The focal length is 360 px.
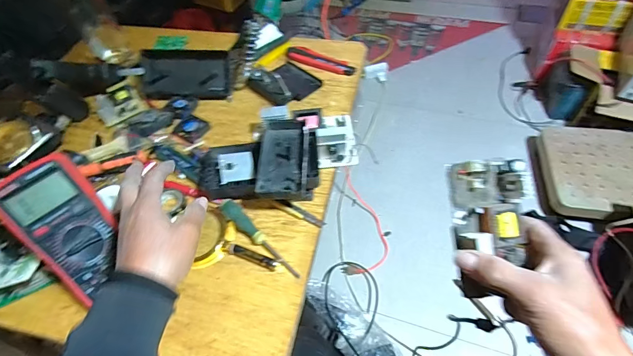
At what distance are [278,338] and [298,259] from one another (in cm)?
10.1

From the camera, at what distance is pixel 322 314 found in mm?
931

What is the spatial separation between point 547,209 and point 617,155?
0.839 feet

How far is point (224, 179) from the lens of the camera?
1.704ft

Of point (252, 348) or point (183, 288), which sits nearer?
point (252, 348)

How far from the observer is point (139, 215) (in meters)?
0.355

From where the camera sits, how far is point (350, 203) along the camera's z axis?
1.158 metres

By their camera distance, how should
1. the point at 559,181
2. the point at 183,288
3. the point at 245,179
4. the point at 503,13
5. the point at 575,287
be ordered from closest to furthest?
the point at 575,287
the point at 183,288
the point at 245,179
the point at 559,181
the point at 503,13

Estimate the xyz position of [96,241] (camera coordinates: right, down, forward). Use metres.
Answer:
(-0.270, 0.078, 0.444)

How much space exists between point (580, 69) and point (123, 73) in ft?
4.141

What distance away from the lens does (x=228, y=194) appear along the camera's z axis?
1.750ft

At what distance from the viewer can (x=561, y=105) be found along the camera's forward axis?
48.73 inches

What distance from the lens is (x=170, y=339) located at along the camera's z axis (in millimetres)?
439

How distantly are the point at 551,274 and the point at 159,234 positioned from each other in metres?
0.345

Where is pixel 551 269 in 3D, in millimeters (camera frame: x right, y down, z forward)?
(194, 76, 301)

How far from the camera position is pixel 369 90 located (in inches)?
57.47

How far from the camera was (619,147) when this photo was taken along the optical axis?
107.7 centimetres

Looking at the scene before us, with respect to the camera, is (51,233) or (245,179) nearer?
(51,233)

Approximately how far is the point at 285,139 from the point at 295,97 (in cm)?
14.7

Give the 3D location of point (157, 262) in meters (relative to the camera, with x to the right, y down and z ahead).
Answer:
(-0.147, 0.078, 0.335)

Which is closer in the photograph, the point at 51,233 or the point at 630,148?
the point at 51,233

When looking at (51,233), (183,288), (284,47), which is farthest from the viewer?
(284,47)

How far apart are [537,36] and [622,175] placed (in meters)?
0.742
